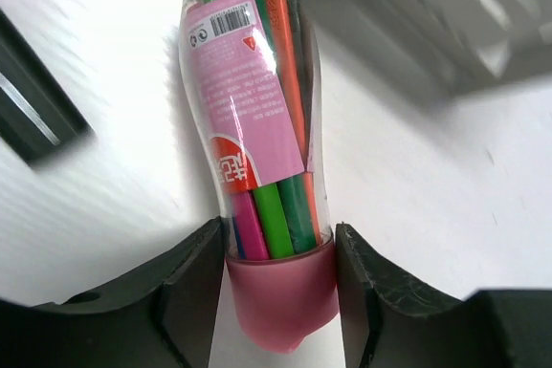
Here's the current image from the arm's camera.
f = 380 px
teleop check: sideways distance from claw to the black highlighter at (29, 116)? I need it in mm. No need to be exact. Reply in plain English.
In the left-right direction, the black highlighter at (29, 116) is displaced from the claw by 84 millimetres left.
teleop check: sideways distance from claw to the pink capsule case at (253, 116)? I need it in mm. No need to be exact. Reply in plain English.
In the left-right direction, the pink capsule case at (253, 116) is displaced from the claw by 7 millimetres left.
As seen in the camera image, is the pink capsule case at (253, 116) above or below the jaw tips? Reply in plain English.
The pink capsule case at (253, 116) appears above the jaw tips in the camera image.
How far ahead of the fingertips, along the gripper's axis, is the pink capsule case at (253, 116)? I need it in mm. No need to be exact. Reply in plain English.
The approach-axis offset between the TCP and the pink capsule case at (253, 116) is 11 millimetres.
